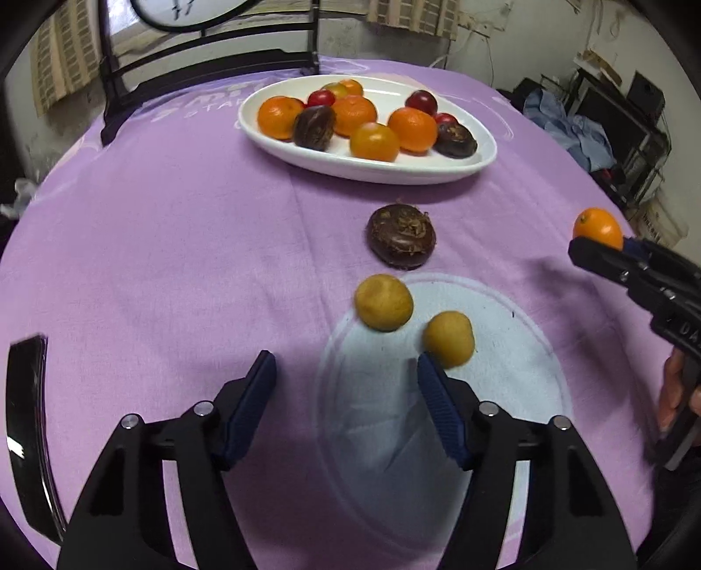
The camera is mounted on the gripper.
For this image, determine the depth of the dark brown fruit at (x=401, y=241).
roughly 14.1 centimeters
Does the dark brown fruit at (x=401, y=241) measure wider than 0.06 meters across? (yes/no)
no
